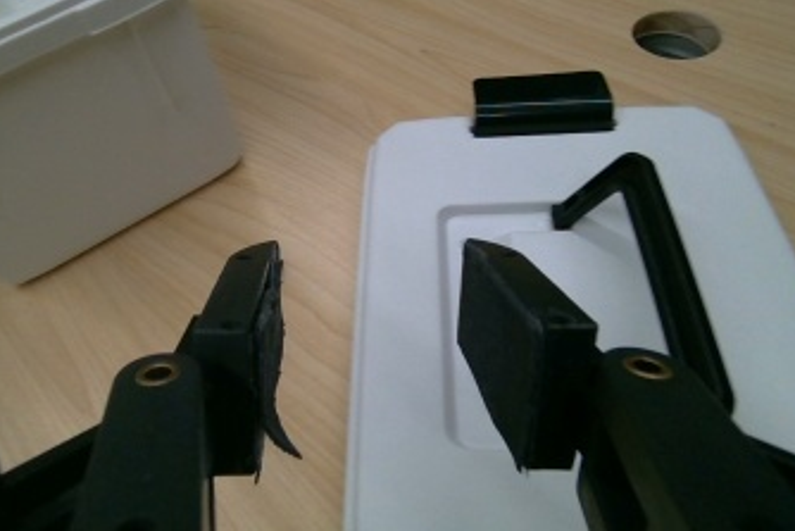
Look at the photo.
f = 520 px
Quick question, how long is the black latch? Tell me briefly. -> 6.5 cm end to end.
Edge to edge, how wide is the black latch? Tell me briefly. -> The black latch: about 3.2 cm.
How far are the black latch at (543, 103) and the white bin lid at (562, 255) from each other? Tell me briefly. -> ~8.1 cm
